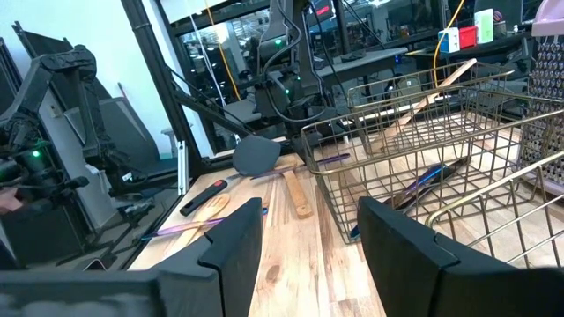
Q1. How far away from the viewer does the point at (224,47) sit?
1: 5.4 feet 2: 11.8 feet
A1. 2

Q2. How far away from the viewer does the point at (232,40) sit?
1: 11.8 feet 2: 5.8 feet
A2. 1

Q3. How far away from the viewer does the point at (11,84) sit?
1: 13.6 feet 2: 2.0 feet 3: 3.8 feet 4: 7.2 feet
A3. 4

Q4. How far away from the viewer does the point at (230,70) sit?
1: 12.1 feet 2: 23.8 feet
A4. 1

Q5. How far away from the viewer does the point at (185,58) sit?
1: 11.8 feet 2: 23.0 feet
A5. 1

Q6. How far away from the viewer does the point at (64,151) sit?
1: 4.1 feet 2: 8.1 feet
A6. 2

